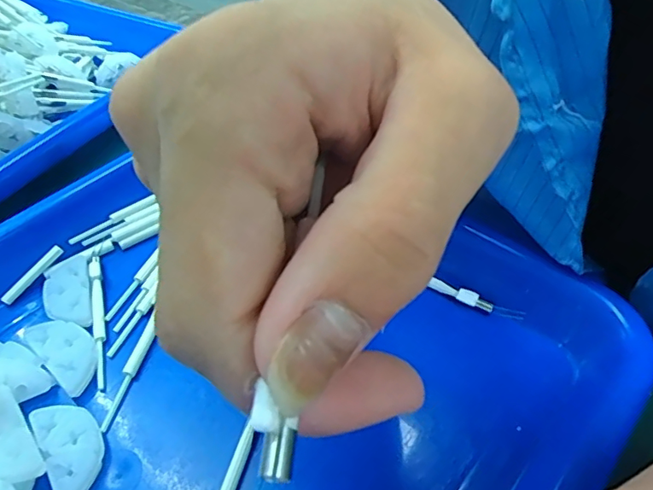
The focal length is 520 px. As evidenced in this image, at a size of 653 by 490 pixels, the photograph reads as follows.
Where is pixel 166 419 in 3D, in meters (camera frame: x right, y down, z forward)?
(-0.061, 0.067, 0.198)

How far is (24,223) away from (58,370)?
77 mm

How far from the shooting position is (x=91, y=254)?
0.821 ft

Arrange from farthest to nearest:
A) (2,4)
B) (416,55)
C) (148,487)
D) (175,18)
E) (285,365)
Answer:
(175,18) → (2,4) → (148,487) → (416,55) → (285,365)

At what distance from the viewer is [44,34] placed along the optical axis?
0.332 m

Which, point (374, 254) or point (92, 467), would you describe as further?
point (92, 467)

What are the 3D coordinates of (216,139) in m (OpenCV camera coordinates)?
(-0.018, -0.017, 0.082)

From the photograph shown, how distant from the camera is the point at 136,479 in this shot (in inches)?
7.15

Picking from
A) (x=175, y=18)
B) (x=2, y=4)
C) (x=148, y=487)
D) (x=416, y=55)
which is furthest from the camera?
(x=175, y=18)

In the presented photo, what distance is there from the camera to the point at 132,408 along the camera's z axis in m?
0.201

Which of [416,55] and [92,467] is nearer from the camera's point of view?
[416,55]

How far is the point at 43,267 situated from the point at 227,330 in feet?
0.646

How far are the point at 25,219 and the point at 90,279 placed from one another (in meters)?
0.042

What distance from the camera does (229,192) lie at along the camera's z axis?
0.083 metres

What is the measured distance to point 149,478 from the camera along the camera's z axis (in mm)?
182

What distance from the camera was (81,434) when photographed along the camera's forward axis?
187 millimetres

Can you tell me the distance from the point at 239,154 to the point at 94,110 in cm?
25.6

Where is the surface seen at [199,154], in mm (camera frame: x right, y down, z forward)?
(-21, -15, 83)

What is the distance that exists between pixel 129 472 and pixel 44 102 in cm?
22.3

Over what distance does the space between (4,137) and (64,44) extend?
0.097m

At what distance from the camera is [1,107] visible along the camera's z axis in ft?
0.927

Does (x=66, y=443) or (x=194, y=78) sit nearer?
(x=194, y=78)

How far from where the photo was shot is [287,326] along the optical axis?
8.0 cm
